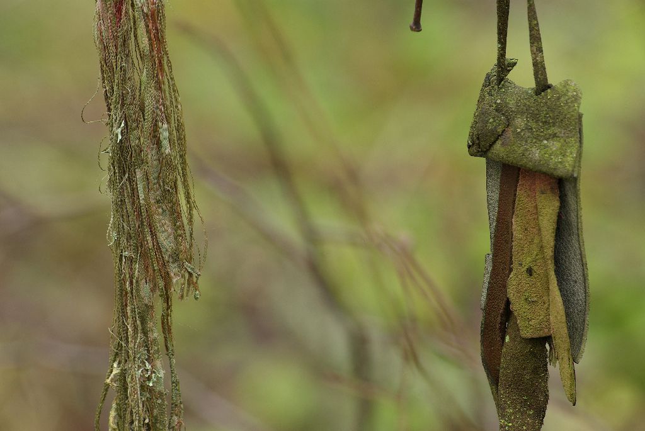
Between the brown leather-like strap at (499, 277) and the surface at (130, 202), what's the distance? Around 6.8 inches.
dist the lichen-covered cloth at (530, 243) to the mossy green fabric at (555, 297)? Around 1.0 inches.
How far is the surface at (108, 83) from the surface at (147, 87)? Around 0.9 inches.
